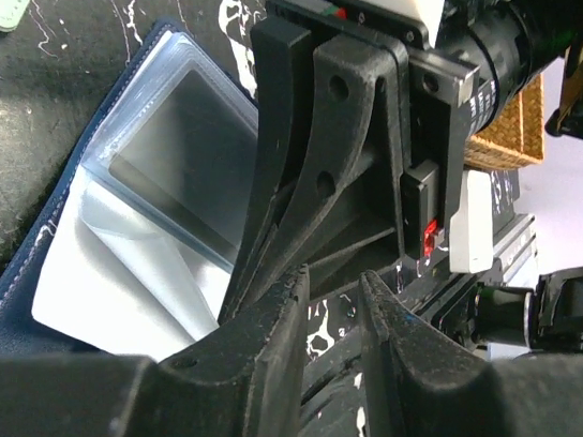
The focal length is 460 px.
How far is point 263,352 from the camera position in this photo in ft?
0.266

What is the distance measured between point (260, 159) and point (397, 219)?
56mm

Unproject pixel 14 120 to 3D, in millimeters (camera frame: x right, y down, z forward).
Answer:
(-96, -34, 172)

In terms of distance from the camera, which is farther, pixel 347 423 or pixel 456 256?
pixel 456 256

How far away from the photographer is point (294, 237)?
16.3 centimetres

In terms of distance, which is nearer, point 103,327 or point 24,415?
point 24,415

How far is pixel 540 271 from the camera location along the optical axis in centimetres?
71.8

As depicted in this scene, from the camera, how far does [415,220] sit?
6.93 inches

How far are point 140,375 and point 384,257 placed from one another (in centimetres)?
16.7

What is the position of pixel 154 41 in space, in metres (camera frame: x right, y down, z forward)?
(-0.060, -0.079, 0.213)

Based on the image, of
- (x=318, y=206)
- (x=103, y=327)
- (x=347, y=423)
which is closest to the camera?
(x=318, y=206)

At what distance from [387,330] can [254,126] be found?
0.145 metres

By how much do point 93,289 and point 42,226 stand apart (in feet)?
0.092

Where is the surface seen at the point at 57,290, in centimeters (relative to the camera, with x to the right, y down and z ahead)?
(-7.8, 2.4, 16.2)

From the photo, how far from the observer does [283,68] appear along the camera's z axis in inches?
5.82

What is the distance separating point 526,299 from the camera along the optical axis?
1.450 ft

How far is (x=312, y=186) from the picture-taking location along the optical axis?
0.157m

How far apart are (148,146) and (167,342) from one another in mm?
85

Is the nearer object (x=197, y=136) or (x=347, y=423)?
(x=197, y=136)

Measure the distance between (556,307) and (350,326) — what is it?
0.741ft

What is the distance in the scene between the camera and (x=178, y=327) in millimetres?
212

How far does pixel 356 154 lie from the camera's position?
143 millimetres

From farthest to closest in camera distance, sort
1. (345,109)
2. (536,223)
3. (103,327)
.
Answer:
1. (536,223)
2. (103,327)
3. (345,109)
